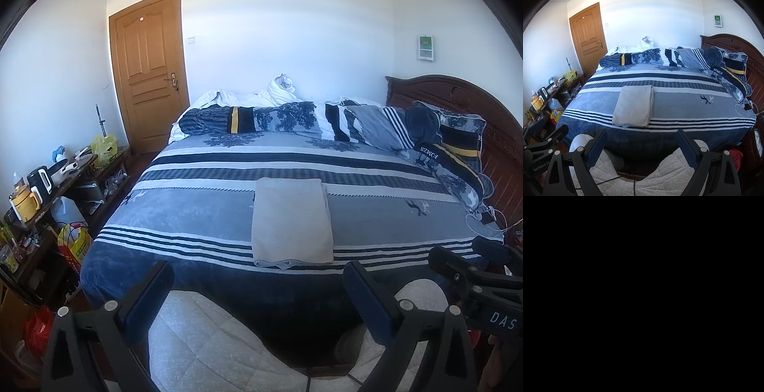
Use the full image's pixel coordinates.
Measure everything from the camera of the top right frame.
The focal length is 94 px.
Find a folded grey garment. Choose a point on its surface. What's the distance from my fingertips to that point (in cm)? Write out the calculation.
Where the fingertips would meet: pixel (642, 130), depth: about 12.9 cm
Folded grey garment: pixel (633, 105), depth: about 56.3 cm
Forward = object depth - fingertip depth = 56.3 - 12.9 = 43.4 cm
Right of the fingertips: about -4.8 cm
Down from the fingertips: about -2.8 cm
Straight-line distance = sqrt(forward^2 + right^2 + down^2) = sqrt(43.4^2 + (-4.8)^2 + (-2.8)^2) = 43.8 cm
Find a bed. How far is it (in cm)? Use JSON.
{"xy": [688, 105], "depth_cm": 56.8}
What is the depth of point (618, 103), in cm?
58.9
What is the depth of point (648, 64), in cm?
114.3
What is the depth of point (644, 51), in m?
1.28
